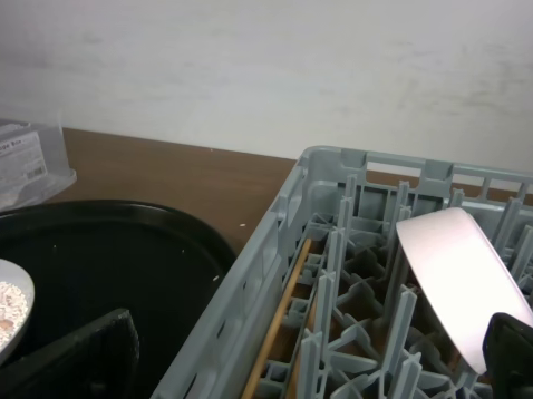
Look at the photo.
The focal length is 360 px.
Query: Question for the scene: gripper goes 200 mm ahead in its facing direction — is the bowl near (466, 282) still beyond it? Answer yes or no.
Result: No.
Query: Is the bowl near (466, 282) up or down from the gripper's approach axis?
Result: The gripper should go down.
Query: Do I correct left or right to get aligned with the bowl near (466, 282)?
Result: Right, I think.
